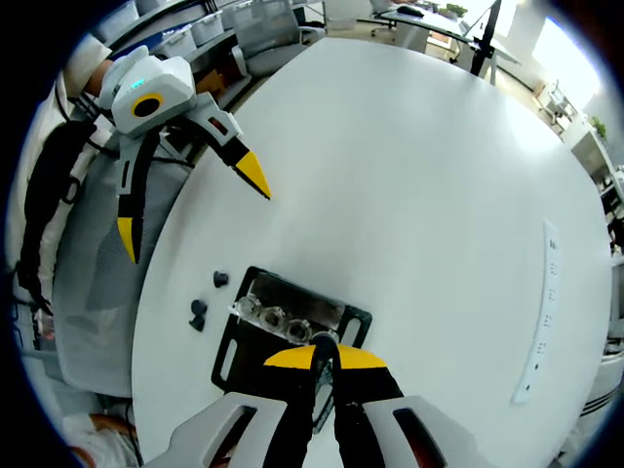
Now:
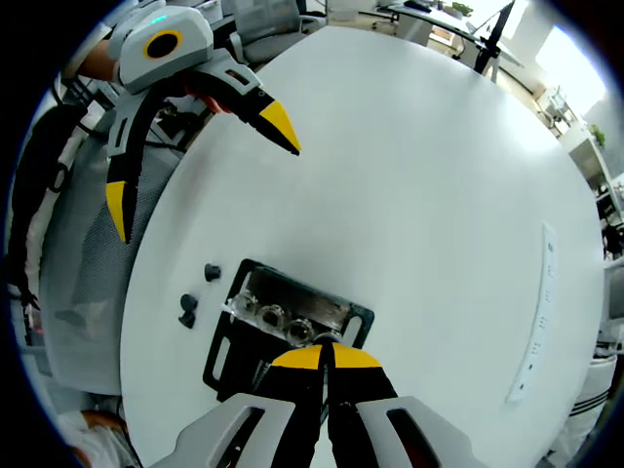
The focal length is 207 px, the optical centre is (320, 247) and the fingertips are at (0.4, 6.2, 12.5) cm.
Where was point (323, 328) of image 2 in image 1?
[320, 327]
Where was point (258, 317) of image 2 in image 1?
[261, 318]
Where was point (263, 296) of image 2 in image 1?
[267, 300]
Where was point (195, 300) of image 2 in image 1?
[205, 305]
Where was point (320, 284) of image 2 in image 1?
[319, 287]
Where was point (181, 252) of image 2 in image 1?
[191, 261]
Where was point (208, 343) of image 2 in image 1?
[216, 345]
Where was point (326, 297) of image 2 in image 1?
[323, 300]
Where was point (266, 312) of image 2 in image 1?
[268, 313]
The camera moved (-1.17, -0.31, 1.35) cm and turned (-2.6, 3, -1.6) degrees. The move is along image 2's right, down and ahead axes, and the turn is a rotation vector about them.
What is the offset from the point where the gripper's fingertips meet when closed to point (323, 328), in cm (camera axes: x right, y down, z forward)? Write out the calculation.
In image 1: (320, 327)
Lens distortion: small
Corrected for the turn = (320, 327) rotated by (2.6, -3, 1.6) degrees = (307, 316)
Shift in x = 307 - 323 = -16 px
Pixels from centre = 307 - 320 = -13 px
Depth = (focal length * move right - pixels from centre * move ahead) / shift = (207 * (-1.17) - (-13) * 1.35) / (-16) = (-242.19 - (-17.55)) / (-16) = -224.64 / (-16) = 14.0 cm
Right of the camera ~ 0.2 cm
Down from the camera ~ 5.8 cm
Offset = (right, down, depth) - fingertips = (0.2, 5.8, 14.0) - (0.4, 6.2, 12.5) = (-0.2, -0.4, 1.5) cm
Would the fingertips close on that exact spot? maybe
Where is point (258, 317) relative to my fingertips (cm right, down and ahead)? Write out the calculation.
In image 1: (261, 318)
Lens distortion: small
Corrected for the turn = (261, 318) rotated by (2.6, -3, 1.6) degrees = (248, 307)
Shift in x = 248 - 258 = -10 px
Pixels from centre = 248 - 320 = -72 px
Depth = (focal length * move right - pixels from centre * move ahead) / shift = (207 * (-1.17) - (-72) * 1.35) / (-10) = (-242.19 - (-97.2)) / (-10) = -144.99 / (-10) = 14.5 cm
Right of the camera ~ -4.7 cm
Down from the camera ~ 5.3 cm
Offset = (right, down, depth) - fingertips = (-4.7, 5.3, 14.5) - (0.4, 6.2, 12.5) = (-5.1, -0.9, 2.0) cm
Would the fingertips close on that exact spot? no
